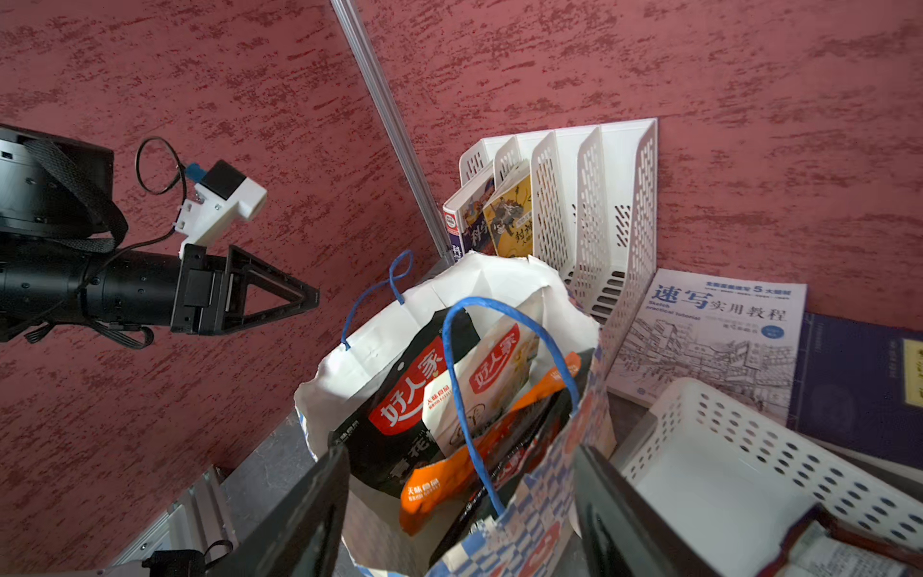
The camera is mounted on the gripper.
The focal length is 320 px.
### Which side of the printed red-black packet seen at (386, 437) is its far side from the gripper, left or right, as the camera sees it?
left

### Viewing the camera frame correctly, on which side of the gripper is the printed red-black packet seen at (386, 437), right or left?
left

